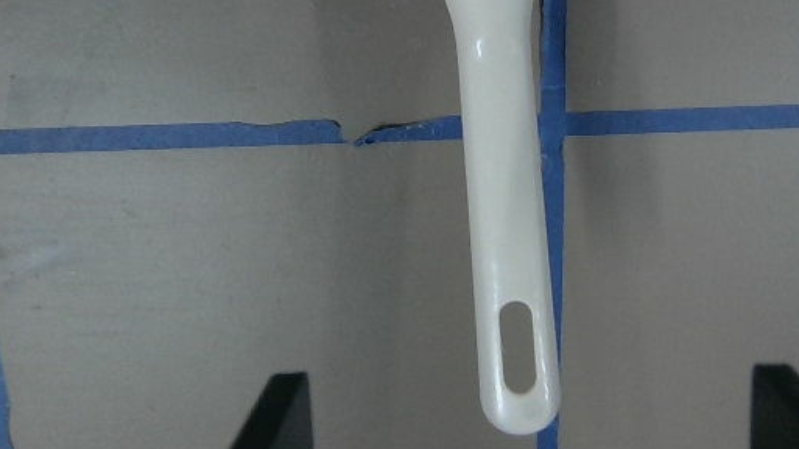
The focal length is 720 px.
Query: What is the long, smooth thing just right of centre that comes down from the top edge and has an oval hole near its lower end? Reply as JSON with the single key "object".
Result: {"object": "handle"}
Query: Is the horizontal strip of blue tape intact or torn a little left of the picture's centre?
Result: torn
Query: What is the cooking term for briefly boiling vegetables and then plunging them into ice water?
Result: blanching
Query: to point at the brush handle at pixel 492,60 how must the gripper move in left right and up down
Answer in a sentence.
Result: Correction is 6mm left and 71mm up.
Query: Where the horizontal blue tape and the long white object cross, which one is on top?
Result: the white object
